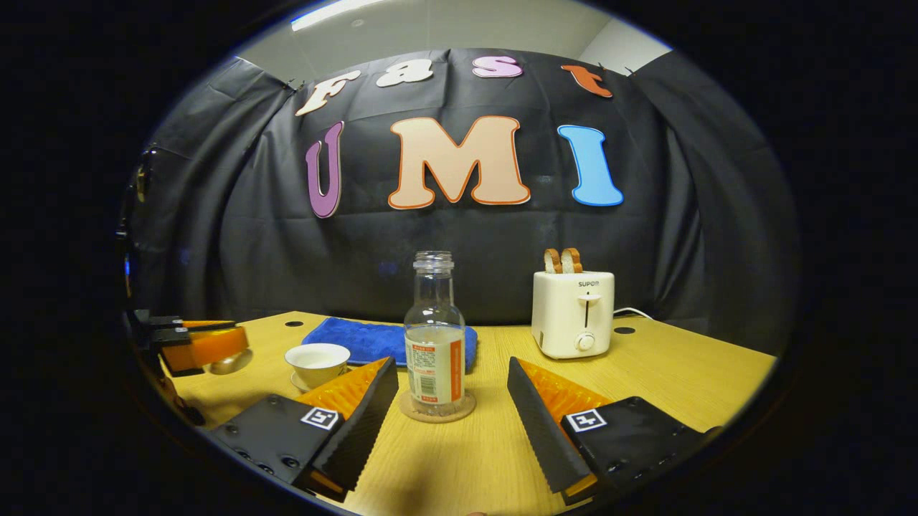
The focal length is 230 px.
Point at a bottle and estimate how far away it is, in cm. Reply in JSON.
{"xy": [434, 337], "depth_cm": 20.9}
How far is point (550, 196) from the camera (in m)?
0.55
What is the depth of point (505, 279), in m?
0.59
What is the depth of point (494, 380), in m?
0.31
